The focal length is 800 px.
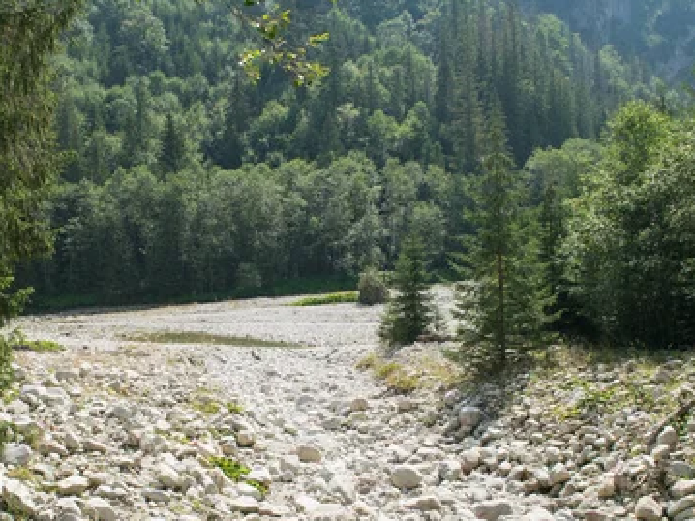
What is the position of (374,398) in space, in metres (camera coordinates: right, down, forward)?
(0.68, 3.49, 20.20)

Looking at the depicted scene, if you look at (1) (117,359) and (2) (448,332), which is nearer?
(1) (117,359)

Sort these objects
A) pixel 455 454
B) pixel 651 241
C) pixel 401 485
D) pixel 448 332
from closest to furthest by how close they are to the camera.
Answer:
pixel 401 485, pixel 455 454, pixel 651 241, pixel 448 332

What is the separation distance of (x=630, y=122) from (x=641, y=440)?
37.3 metres

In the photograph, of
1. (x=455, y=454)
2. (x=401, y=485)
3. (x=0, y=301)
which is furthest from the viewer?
(x=455, y=454)

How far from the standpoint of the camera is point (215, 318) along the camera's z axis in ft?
193

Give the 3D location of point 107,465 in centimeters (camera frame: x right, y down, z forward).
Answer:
(-323, 276, 1047)

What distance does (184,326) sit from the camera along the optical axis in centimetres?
5199

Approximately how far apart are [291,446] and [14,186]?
8.36m

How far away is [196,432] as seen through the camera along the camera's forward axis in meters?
13.4

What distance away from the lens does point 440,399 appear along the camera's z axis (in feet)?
60.4

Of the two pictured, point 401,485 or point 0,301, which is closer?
point 0,301

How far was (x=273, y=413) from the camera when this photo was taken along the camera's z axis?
17.2m

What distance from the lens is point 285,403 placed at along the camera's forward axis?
1937 centimetres

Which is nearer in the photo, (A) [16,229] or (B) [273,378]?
(A) [16,229]

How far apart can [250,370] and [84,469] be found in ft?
48.9

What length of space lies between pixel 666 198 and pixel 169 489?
15.5 metres

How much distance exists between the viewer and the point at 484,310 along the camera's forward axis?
1964 centimetres

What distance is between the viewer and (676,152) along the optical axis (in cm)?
2147

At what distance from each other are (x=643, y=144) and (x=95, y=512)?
35697 millimetres

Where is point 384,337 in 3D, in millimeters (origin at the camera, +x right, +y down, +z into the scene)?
(1442, 3098, 31879)

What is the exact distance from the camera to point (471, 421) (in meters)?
15.9

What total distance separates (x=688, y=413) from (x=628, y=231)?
9.34 metres
